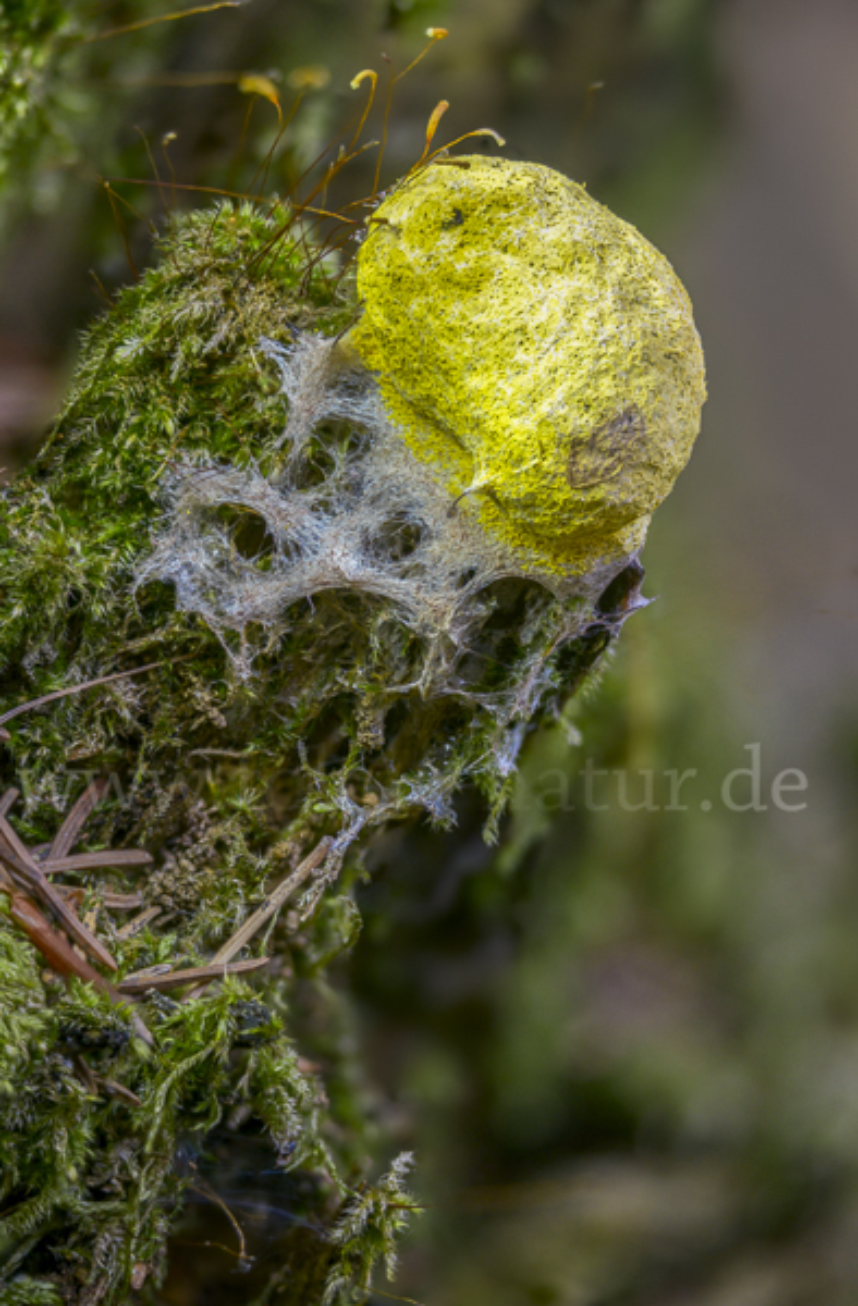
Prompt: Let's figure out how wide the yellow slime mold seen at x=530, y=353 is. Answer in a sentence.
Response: The width across the yellow slime mold seen at x=530, y=353 works out to 4.0 centimeters.

